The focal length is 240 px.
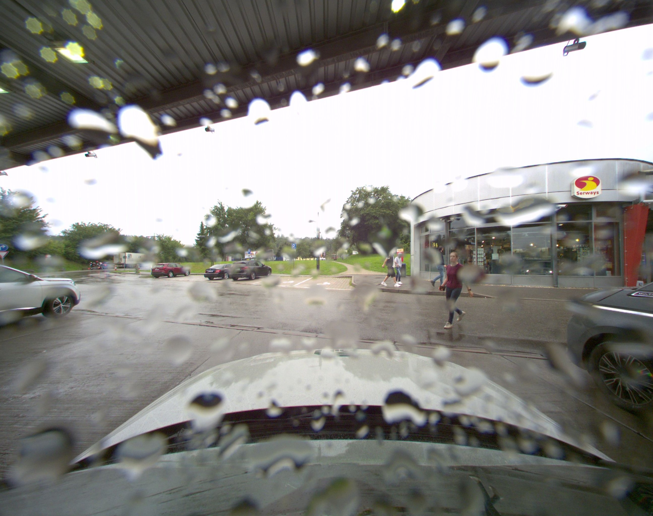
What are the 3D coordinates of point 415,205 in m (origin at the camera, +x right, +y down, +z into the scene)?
(5.72, -3.38, 16.52)

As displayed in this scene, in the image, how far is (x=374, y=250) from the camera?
4996 centimetres

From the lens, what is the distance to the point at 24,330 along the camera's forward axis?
18.3 feet

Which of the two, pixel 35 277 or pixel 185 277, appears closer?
pixel 35 277

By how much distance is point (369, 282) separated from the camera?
14.2 metres

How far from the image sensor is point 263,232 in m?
55.7

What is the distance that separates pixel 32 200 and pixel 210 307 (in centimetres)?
5806

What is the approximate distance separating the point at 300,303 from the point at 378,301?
2756 mm

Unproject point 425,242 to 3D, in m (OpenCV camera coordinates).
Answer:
(6.46, -0.97, 16.80)

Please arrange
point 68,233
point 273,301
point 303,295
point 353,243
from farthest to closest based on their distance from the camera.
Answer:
point 68,233 > point 353,243 > point 303,295 > point 273,301

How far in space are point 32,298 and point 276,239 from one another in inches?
2000

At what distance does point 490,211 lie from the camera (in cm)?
1224

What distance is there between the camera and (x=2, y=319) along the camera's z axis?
5.52m

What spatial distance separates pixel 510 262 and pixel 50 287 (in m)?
17.2

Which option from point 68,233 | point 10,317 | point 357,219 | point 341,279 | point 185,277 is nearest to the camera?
point 10,317

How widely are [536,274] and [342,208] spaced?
123 ft

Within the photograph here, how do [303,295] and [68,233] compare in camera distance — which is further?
[68,233]

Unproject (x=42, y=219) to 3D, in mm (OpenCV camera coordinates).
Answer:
(-49313, -6316, 41817)

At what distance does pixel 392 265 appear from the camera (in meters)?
12.1

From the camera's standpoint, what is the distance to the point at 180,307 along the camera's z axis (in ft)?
26.5

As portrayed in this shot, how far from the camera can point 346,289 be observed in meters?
12.3

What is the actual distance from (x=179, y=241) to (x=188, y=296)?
266 feet

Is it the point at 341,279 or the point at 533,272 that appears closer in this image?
the point at 533,272
